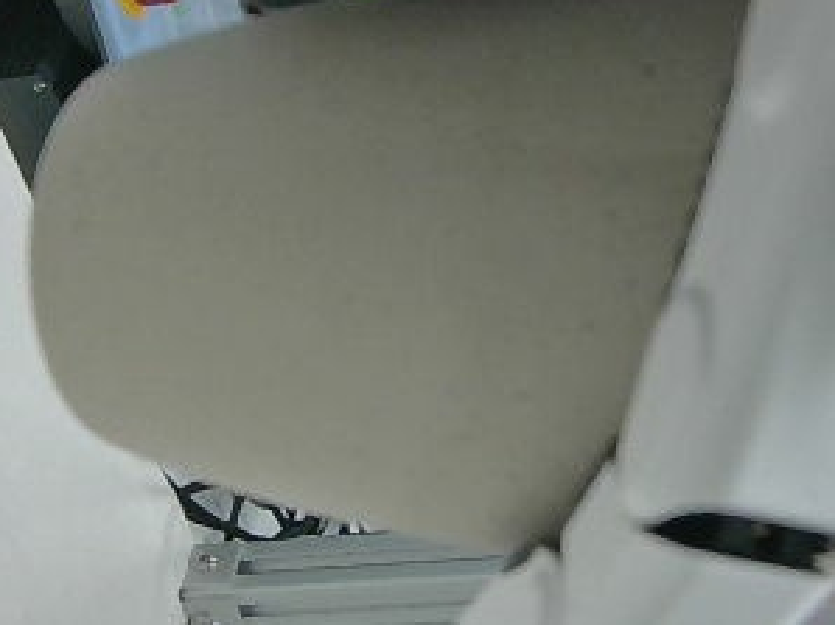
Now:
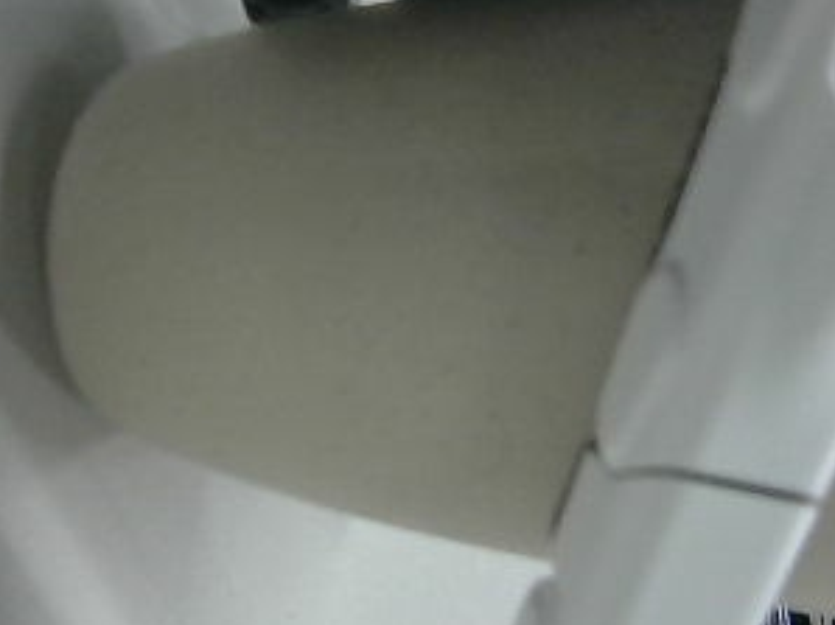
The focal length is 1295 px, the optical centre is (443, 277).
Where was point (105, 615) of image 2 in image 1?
out of view
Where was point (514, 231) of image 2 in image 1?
moved
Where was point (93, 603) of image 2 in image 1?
out of view
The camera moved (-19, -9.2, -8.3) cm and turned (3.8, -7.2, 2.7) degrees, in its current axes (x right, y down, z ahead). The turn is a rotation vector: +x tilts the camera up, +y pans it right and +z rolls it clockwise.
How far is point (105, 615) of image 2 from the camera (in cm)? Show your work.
In image 1: out of view, so can't triangulate
Estimated depth ≈ 17.3 cm
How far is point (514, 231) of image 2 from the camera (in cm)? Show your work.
In image 1: it moved, so can't triangulate
Estimated depth ≈ 11.6 cm
